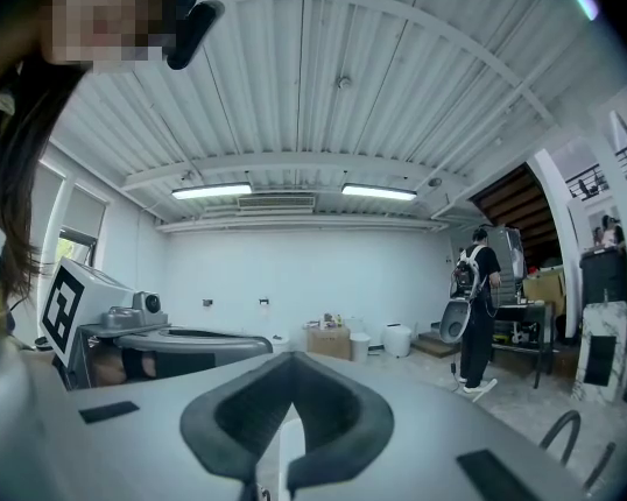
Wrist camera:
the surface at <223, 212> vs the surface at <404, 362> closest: The surface at <404, 362>.
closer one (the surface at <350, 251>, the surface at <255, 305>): The surface at <255, 305>.
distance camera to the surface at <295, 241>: 3.44 m.
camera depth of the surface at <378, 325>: 3.20 m.
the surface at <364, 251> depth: 3.57 m.
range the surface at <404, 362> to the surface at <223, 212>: 4.02 m.
